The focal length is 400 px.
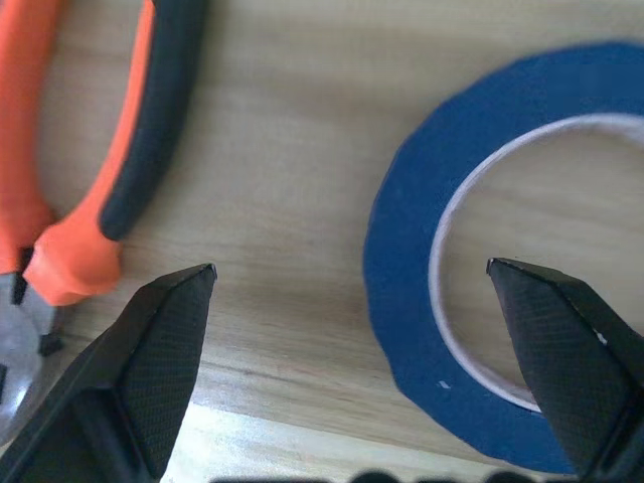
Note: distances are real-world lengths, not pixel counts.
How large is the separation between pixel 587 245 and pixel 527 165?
0.029 meters

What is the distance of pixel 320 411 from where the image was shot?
0.121 metres

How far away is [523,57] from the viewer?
0.104 metres

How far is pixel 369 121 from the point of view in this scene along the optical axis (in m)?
0.109

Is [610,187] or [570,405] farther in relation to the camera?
[610,187]

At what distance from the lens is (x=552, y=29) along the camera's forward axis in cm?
10.2

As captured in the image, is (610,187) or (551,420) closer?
(551,420)

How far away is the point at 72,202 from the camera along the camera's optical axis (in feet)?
0.376

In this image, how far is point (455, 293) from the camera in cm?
11.1

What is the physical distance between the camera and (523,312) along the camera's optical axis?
8.8 centimetres

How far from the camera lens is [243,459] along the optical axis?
0.421 ft

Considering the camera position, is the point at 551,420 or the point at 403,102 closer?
the point at 551,420

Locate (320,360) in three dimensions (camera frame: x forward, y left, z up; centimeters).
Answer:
(11.8, -0.1, -3.6)

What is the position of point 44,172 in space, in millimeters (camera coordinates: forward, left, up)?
(113, 78, 19)

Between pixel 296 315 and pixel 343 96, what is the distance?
0.209 feet

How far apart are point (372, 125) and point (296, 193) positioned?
2.8cm

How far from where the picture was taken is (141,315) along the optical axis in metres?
0.070

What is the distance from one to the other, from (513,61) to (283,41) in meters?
0.062

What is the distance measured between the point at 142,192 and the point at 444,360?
0.096 m

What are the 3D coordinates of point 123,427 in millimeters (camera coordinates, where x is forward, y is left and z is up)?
(61, 30, -29)

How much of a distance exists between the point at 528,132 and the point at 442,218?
0.032m
